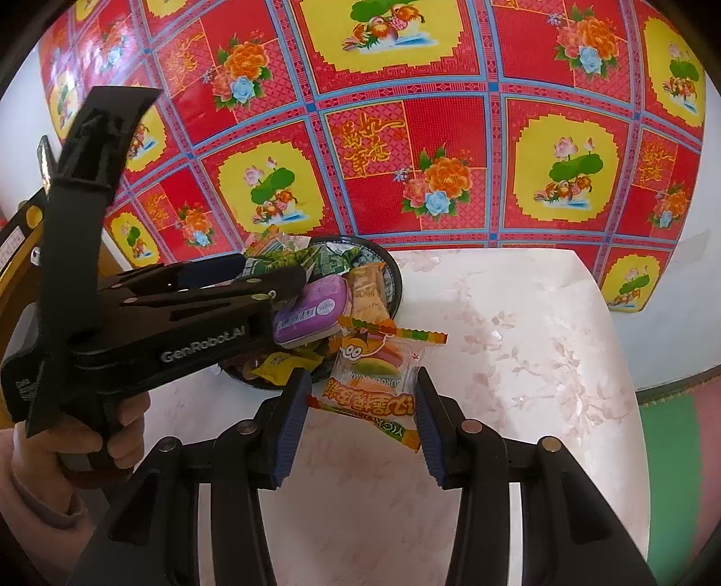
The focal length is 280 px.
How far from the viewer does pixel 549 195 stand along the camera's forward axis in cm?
20.1

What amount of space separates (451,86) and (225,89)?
7.63 inches

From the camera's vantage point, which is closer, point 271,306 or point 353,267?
point 271,306

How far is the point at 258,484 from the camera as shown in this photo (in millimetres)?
61

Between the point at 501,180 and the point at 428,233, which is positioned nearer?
the point at 501,180

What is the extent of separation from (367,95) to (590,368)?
26.0cm

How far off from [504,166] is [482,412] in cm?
19.6

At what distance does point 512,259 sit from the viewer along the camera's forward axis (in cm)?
22.7

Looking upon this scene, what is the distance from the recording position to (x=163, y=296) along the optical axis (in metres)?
0.09

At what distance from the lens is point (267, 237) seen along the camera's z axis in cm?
22.9

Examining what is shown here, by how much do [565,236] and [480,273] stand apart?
0.12m

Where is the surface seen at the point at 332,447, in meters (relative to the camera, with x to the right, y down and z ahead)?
(-0.018, 0.092, 0.158)

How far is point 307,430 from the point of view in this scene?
6.65 inches

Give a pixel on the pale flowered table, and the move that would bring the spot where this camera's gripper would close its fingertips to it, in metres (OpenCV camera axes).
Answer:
[518, 338], offset (0.110, -0.011, 0.043)

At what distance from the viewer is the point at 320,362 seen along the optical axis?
0.18 metres

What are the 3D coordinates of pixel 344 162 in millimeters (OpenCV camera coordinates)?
(-15, -124, 223)

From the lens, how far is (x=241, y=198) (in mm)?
266

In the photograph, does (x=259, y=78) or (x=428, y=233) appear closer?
(x=259, y=78)
